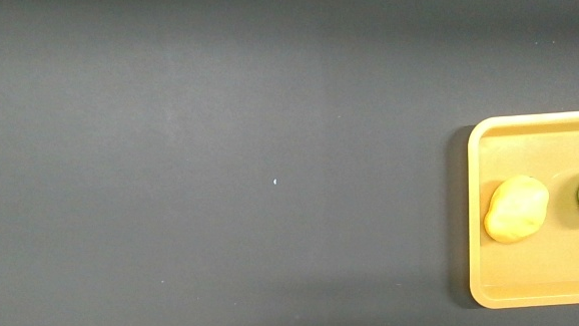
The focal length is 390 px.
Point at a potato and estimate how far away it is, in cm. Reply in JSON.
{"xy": [516, 208], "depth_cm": 50.3}
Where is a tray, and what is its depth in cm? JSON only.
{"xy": [519, 292], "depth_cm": 54.6}
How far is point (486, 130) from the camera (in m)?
0.518
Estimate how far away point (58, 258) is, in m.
0.563
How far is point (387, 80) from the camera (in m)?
0.536
